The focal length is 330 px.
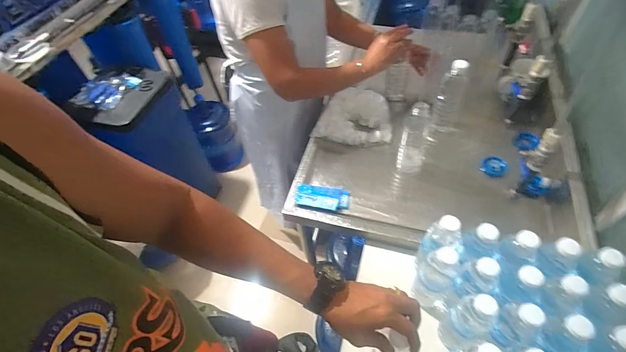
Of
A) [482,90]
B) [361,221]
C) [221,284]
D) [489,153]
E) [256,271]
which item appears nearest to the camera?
[256,271]

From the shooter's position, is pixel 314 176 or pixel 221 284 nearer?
pixel 314 176

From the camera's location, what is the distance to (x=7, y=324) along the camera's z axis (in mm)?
200

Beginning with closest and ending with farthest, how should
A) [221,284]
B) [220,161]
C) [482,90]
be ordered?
[482,90] → [221,284] → [220,161]

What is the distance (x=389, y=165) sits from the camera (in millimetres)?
887

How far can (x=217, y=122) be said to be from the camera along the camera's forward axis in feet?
6.01

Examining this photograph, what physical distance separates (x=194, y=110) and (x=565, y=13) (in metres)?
1.68

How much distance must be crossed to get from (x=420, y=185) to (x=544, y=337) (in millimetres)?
418

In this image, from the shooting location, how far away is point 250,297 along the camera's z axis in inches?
62.95

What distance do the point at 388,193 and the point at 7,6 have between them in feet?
4.44

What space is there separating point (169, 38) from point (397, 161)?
1.55 m

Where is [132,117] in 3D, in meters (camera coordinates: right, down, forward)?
(-0.708, -0.230, 1.282)

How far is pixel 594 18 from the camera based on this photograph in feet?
3.22

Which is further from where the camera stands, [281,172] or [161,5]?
[161,5]

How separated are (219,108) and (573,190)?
5.372ft

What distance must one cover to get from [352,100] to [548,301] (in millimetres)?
688

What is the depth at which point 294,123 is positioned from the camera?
1.08 meters

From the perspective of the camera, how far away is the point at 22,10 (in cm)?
109.7

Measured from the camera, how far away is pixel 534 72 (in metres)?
0.80

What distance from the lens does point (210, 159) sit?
6.971ft

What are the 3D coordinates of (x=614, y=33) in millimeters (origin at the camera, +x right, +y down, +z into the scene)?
(867, -411, 939)

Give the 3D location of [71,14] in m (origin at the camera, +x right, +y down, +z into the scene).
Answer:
(-0.893, -0.596, 1.208)

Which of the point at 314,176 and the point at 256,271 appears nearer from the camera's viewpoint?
the point at 256,271
